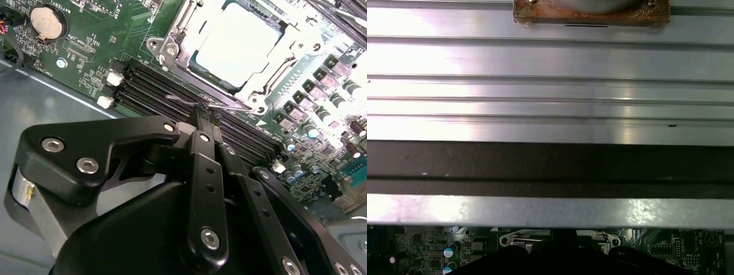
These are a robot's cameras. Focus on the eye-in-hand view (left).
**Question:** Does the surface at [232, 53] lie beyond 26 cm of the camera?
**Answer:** no

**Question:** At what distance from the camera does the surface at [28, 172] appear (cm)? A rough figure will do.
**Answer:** about 7 cm

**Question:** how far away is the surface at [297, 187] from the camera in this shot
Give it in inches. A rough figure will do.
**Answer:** about 9 in

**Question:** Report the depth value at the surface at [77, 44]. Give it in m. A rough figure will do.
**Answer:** about 0.17 m

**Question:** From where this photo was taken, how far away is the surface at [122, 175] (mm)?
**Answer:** about 102 mm

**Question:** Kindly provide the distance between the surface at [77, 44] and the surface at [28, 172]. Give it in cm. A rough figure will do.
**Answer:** about 13 cm

